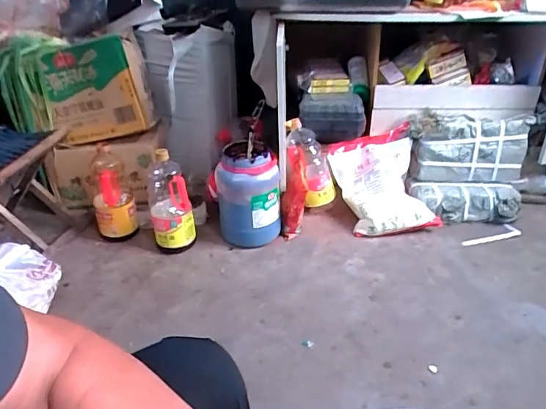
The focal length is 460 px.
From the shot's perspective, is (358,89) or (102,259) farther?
(358,89)

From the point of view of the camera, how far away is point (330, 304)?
1043mm

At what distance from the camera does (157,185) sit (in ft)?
3.867

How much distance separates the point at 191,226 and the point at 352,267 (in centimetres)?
44.4

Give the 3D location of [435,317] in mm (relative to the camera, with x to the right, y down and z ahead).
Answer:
(372, 259, 1041)

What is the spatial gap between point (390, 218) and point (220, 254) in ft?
1.587

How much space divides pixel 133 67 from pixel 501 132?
1.032m

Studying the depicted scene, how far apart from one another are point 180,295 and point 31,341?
2.874ft

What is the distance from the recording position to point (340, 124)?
1.335 metres

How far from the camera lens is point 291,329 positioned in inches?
39.70

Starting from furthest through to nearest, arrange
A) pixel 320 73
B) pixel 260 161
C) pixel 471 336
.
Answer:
1. pixel 320 73
2. pixel 260 161
3. pixel 471 336

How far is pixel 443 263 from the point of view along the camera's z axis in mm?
1175

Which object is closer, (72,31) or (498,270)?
(498,270)

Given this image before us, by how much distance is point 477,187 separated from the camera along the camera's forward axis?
132.2 cm

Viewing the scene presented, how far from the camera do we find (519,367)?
908 millimetres

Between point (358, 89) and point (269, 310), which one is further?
point (358, 89)

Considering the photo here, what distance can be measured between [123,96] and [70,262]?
1.542 feet

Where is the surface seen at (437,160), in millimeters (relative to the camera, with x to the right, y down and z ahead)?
(468, -127, 1300)

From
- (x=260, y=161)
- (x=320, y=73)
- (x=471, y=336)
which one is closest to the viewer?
(x=471, y=336)

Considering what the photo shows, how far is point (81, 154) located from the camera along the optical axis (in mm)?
1282

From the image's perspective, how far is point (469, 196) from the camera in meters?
1.304

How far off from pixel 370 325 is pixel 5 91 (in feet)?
3.639

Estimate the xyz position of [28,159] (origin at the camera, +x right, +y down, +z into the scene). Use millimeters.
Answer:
(-587, -108, 1093)
